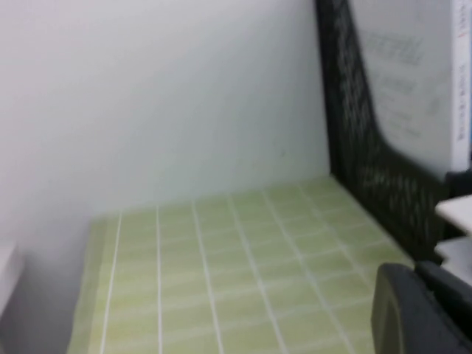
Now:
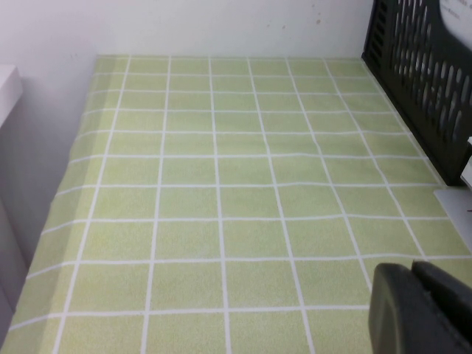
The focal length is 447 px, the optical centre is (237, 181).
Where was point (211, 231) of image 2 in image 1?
out of view
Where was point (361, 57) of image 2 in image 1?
[330, 175]
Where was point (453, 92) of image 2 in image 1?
[415, 200]
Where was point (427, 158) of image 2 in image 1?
[409, 262]
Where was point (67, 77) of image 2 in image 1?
[64, 245]
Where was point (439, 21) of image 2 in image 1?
[384, 140]
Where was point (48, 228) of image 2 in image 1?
out of view
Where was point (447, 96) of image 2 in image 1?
[410, 204]
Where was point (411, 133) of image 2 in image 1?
[389, 239]
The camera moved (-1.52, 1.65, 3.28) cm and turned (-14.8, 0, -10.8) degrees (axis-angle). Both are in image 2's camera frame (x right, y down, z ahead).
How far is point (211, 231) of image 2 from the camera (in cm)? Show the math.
In image 1: out of view, so can't triangulate
Estimated depth ≈ 34.2 cm
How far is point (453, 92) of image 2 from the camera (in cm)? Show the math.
In image 1: (415, 200)
Lens distortion: small
With the camera's turn undone = (415, 200) rotated by (14.8, 0, 10.8) degrees = (421, 118)
Parallax in x = 421 − 453 = -32 px
Pixels from centre = 421 − 237 = 184 px
Depth = (focal length × move right − pixels from centre × move ahead) / parallax = (447 × (-1.52) − 184 × 3.28) / (-32) = (-679.44 − 603.52) / (-32) = -1282.96 / (-32) = 40.1 cm
